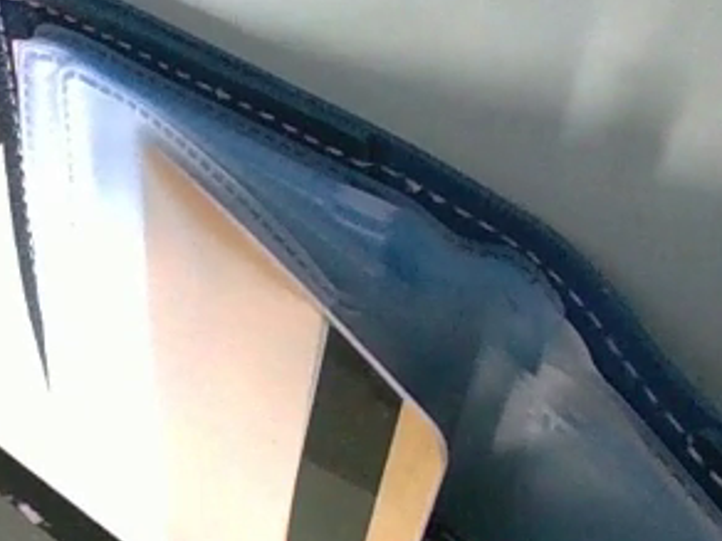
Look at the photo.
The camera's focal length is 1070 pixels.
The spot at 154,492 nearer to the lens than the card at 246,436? no
